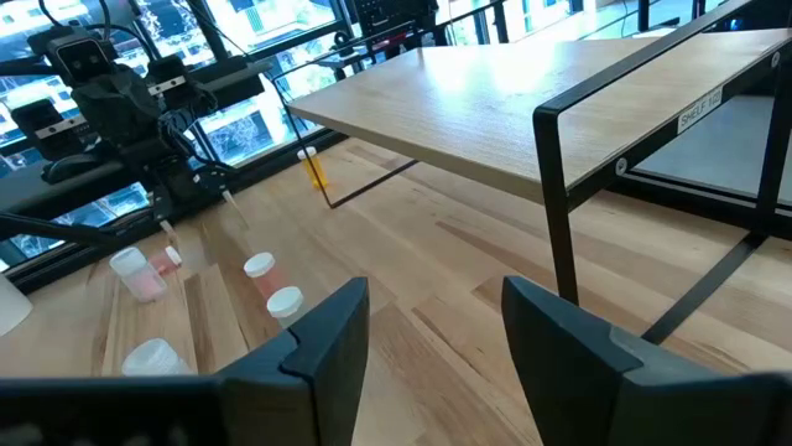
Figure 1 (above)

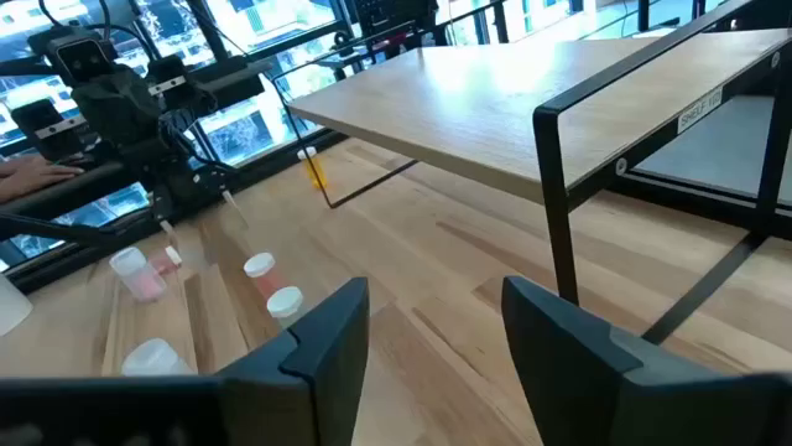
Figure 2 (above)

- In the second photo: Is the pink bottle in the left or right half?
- Left.
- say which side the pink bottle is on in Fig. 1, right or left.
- Left.
